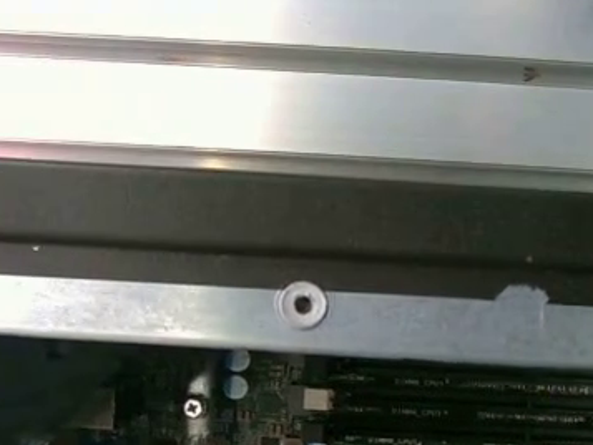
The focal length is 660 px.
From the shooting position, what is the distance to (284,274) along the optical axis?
70mm

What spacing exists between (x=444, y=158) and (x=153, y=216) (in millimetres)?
185

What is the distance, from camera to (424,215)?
0.221ft

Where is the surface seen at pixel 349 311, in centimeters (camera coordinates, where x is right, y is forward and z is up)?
(0.6, 6.9, -0.9)

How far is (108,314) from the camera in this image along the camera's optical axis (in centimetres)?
7.1

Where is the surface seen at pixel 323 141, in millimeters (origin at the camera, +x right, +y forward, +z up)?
(10, 246, 29)

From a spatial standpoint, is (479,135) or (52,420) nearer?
(52,420)

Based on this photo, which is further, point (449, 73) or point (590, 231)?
point (449, 73)

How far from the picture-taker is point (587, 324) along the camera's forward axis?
66 millimetres

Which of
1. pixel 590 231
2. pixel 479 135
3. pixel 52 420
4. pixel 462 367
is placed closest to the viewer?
pixel 590 231

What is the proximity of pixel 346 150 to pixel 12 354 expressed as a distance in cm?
15.1

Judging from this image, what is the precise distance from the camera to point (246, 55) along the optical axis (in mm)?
253

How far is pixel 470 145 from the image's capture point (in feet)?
0.791

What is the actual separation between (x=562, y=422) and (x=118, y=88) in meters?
0.196

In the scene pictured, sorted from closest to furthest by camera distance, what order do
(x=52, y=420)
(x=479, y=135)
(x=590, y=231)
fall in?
1. (x=590, y=231)
2. (x=52, y=420)
3. (x=479, y=135)

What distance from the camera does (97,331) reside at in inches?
2.82

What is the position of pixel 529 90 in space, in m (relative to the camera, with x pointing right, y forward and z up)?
(0.087, 0.244, 0.050)

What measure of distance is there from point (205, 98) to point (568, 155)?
0.445 feet

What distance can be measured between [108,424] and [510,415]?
4.91 inches

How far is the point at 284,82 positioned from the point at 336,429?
0.415 ft

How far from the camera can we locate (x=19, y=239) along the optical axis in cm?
7.2

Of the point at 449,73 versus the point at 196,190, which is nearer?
the point at 196,190

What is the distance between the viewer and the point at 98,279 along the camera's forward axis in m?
0.072
